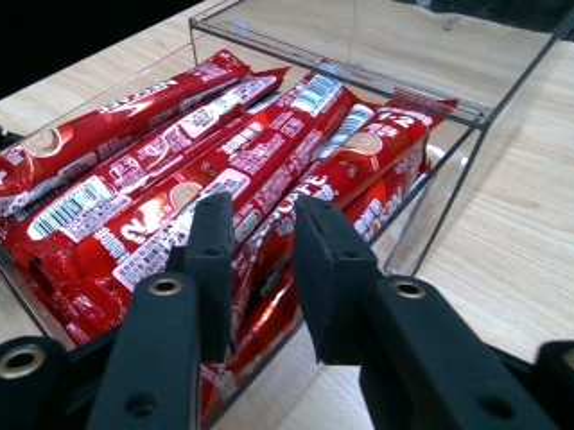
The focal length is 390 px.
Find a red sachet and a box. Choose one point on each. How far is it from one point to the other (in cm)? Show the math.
Red sachet: at (58, 153), depth ≈ 14.9 cm
Box: at (406, 51), depth ≈ 31.8 cm
Offset across the image ≈ 23.8 cm
Depth offset = 31.8 − 14.9 = 16.9 cm
Distance = √(offset across the image² + depth offset²) = √(23.8² + 16.9²) = 29.2 cm
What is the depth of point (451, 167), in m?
0.148
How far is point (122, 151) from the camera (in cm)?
16.7
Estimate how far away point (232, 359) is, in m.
0.100
